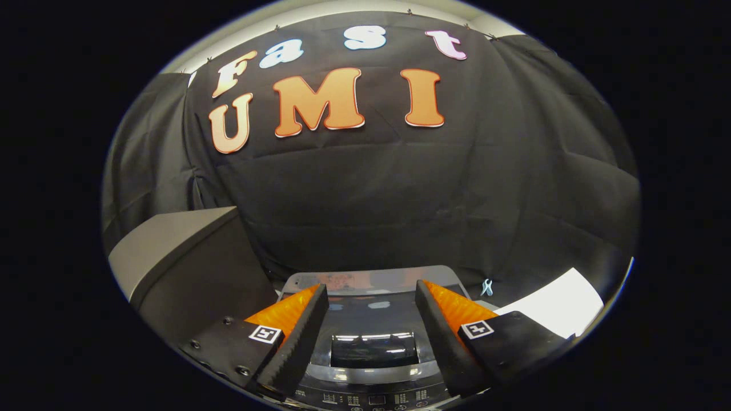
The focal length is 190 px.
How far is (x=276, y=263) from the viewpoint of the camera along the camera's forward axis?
3.664ft

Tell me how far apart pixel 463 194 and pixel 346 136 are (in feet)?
1.93

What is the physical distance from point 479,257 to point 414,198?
0.62 metres

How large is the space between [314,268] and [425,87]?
1.22m

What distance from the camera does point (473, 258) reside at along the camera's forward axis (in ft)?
3.17

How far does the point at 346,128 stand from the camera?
657mm

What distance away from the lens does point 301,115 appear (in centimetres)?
62.9

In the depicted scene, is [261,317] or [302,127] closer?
[261,317]

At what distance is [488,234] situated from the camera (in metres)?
0.87

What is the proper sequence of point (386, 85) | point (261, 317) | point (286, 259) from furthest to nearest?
1. point (286, 259)
2. point (386, 85)
3. point (261, 317)

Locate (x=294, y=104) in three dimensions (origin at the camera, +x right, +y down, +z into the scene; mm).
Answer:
(-314, -516, 604)

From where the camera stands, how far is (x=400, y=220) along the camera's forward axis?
84.6cm

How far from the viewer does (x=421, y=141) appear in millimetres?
676

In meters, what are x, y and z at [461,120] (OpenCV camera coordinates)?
(0.385, -0.449, 0.626)

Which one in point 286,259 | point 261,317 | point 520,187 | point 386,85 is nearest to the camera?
point 261,317

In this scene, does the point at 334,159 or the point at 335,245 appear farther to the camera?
the point at 335,245

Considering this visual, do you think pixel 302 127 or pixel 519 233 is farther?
pixel 519 233

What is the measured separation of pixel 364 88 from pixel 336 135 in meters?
0.26

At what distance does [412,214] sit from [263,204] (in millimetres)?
742

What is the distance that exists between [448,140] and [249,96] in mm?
945

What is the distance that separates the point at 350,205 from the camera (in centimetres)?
82.3

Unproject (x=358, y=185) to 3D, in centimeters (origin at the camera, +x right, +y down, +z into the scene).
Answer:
(-4.9, -13.5, 77.4)

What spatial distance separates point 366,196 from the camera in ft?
2.61
